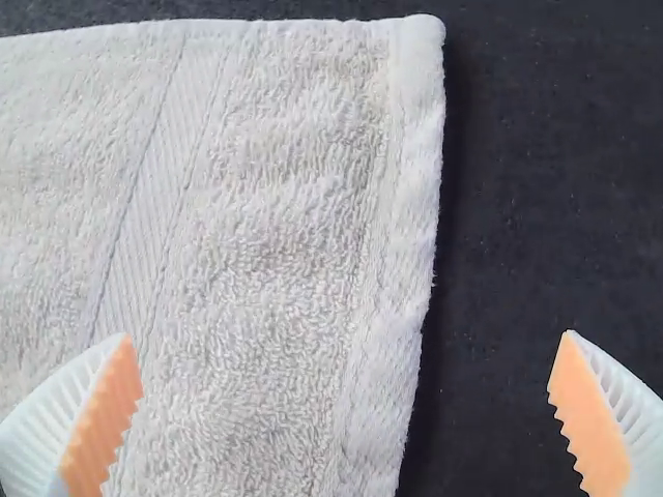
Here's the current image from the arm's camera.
Query: What depth would a depth sensor at the camera report for the spot at (x=430, y=266), in centimetres?
Result: 14.2 cm.
Query: How far is the spot at (x=502, y=449) from me, looking through this camera, in centimetres?
Result: 12.6 cm.
Query: depth from camera for the spot at (x=353, y=443)
(in centimetres)
Result: 13.2 cm.
